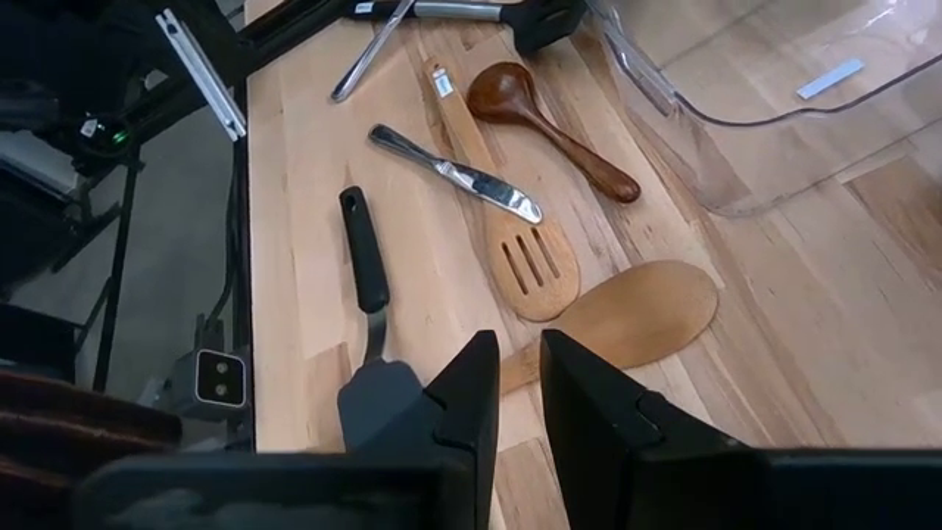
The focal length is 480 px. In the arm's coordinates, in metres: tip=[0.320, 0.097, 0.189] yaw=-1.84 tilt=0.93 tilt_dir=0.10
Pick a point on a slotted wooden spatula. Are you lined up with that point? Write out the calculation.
Slotted wooden spatula: at (501, 221)
Going straight down, the gripper lands at: (652, 447)
Error right in the image ≈ -0.083 m
Error up in the image ≈ 0.165 m
Image right, in the arm's axes = (cos(yaw), sin(yaw)) = (cos(-1.84), sin(-1.84)) = (-0.266, -0.964)
Image up, in the arm's axes = (-sin(yaw), cos(yaw)) = (0.964, -0.266)
Move = error right * image right + error up * image up = -0.083 * (-0.266, -0.964) + 0.165 * (0.964, -0.266) = (0.181, 0.036) m
Target = tip + move = (0.320, 0.097) + (0.181, 0.036) = (0.501, 0.133) m
Distance to move = sqrt(0.181^2 + 0.036^2) = 0.185 m
Lined up (within 0.02 m)? 0.185 >= 0.02, so no
